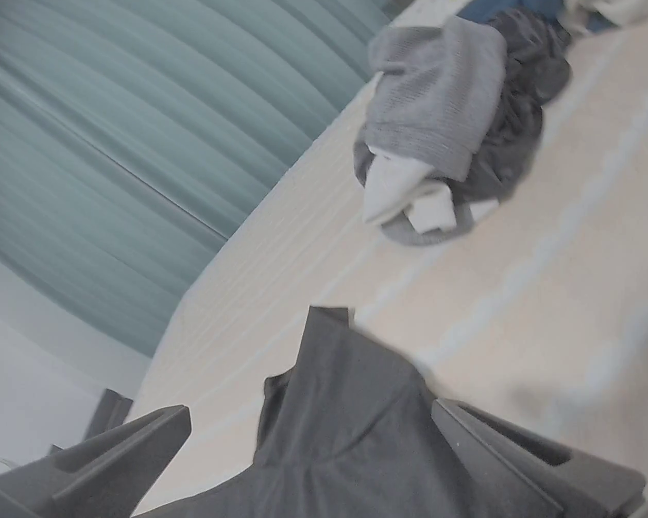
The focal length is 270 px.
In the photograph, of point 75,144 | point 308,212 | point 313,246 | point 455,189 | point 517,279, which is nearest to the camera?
point 517,279

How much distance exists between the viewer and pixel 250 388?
318 millimetres

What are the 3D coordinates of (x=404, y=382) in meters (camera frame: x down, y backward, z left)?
(0.078, -0.157, -0.052)

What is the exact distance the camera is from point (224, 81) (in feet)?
3.71

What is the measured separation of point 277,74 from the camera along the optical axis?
3.771 ft

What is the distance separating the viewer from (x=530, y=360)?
0.12 m

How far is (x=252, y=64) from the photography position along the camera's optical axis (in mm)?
1105

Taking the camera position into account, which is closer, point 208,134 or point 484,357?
point 484,357

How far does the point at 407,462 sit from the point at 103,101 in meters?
1.84

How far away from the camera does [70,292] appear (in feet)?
5.43

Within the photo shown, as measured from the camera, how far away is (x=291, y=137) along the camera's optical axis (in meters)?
1.32

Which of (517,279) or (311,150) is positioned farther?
(311,150)

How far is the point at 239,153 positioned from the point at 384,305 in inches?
53.28

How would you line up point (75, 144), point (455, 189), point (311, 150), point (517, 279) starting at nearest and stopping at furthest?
point (517, 279)
point (455, 189)
point (311, 150)
point (75, 144)

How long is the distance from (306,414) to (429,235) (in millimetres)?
183

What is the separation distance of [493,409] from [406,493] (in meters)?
0.07

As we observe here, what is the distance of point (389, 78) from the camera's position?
0.22 meters

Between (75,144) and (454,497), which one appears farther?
(75,144)

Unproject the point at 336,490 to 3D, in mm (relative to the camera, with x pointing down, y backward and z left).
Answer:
(154, -142, -11)

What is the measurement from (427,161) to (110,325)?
8.797 feet

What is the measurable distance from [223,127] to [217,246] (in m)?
0.73

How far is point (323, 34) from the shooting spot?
1067 millimetres

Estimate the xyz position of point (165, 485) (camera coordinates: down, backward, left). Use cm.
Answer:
(38.4, -31.5, 26.5)
